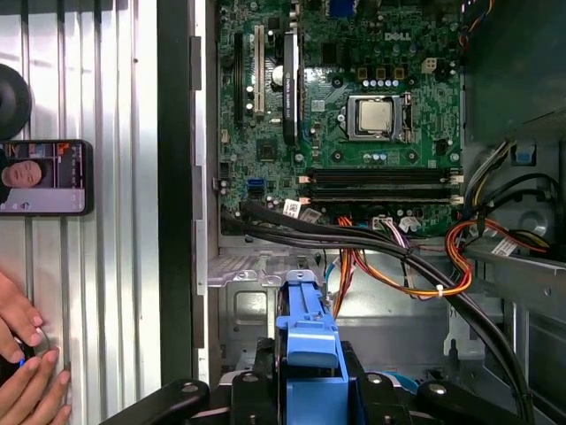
In terms of distance to the camera, which is greater: the point at [406, 168] or the point at [527, 88]?
[A] the point at [527, 88]
[B] the point at [406, 168]
Answer: [B] the point at [406, 168]
In terms of distance to the camera, which is greater: the point at [361, 400] or the point at [548, 136]?
[A] the point at [361, 400]
[B] the point at [548, 136]
Answer: [B] the point at [548, 136]
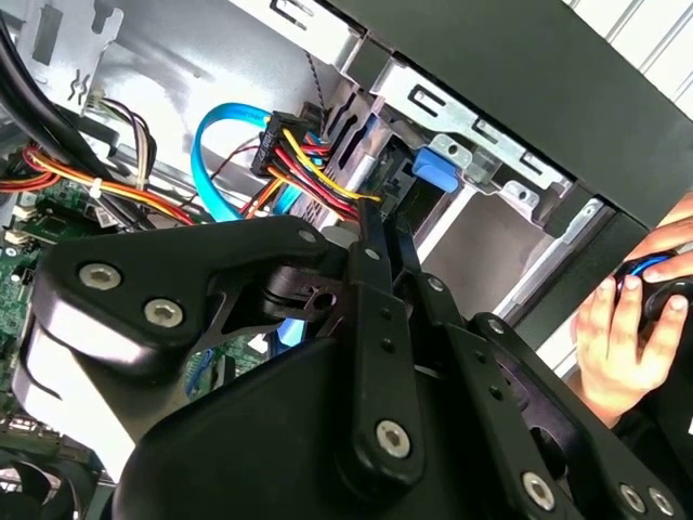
In terms of distance to the camera, which is greater: the point at [138, 272] or the point at [633, 220]?
[A] the point at [138, 272]
[B] the point at [633, 220]
Answer: [B] the point at [633, 220]
In terms of distance to the camera, which is greater: the point at [161, 310] or the point at [138, 146]?
[A] the point at [161, 310]
[B] the point at [138, 146]
Answer: [B] the point at [138, 146]
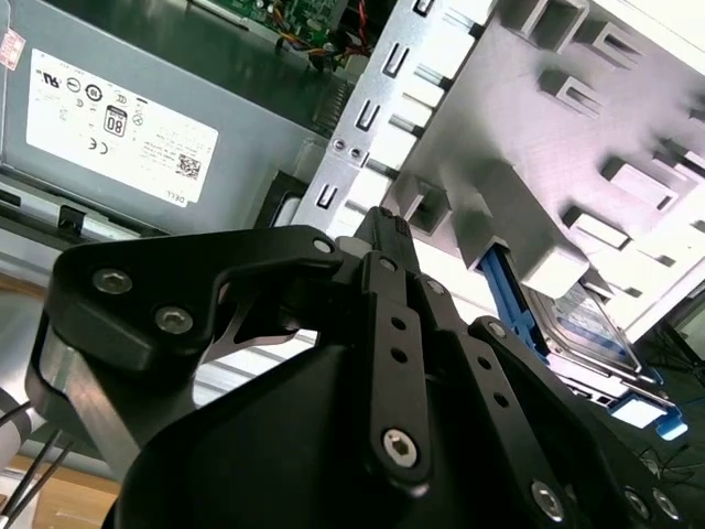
In terms of distance to the camera, which is greater: the point at [540, 29] or the point at [197, 120]?
[A] the point at [540, 29]
[B] the point at [197, 120]
Answer: [A] the point at [540, 29]
In terms of distance to the camera, which is greater: the point at [173, 125] or the point at [509, 346]?
[A] the point at [509, 346]
[B] the point at [173, 125]
Answer: [B] the point at [173, 125]
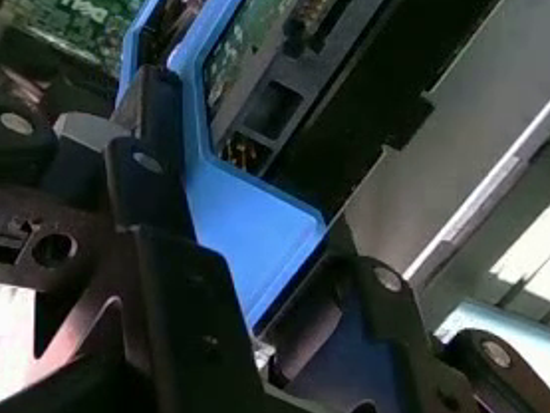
In terms of distance to the camera, which is greater: the point at [495, 394] or the point at [531, 284]?
[A] the point at [531, 284]
[B] the point at [495, 394]
Answer: [A] the point at [531, 284]
In terms of distance to the camera, which is greater: the point at [263, 88] or the point at [368, 348]?
[A] the point at [263, 88]
[B] the point at [368, 348]
Answer: [A] the point at [263, 88]
